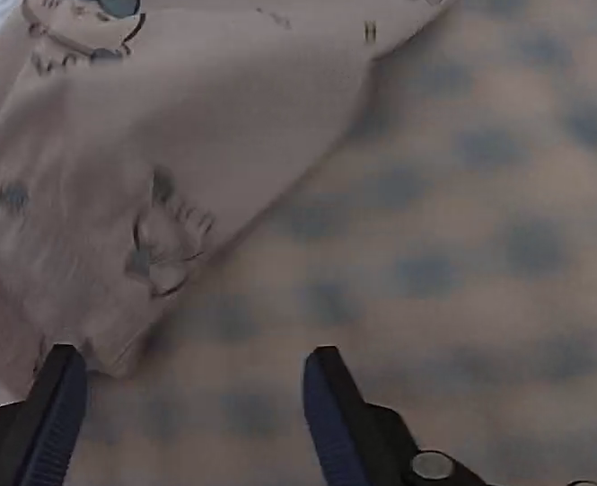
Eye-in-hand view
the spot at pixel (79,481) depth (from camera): 17 centimetres.
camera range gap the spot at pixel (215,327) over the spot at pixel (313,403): 5 centimetres.
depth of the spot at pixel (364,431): 9 centimetres.
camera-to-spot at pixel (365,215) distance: 15 centimetres.
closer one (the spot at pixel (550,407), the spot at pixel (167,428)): The spot at pixel (550,407).
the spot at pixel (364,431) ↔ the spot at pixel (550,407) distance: 6 centimetres.
